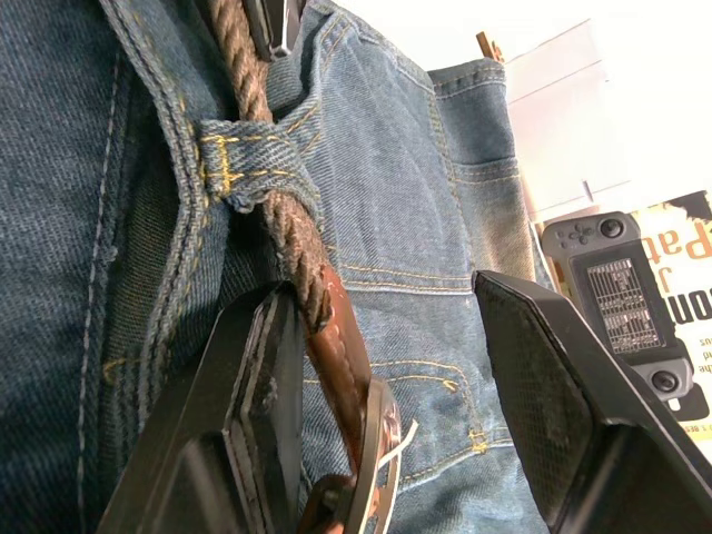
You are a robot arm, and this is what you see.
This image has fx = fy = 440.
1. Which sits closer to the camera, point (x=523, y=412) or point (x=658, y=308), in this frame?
point (x=523, y=412)
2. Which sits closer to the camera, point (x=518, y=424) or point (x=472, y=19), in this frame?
point (x=518, y=424)
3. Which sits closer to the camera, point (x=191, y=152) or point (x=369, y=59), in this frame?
point (x=191, y=152)
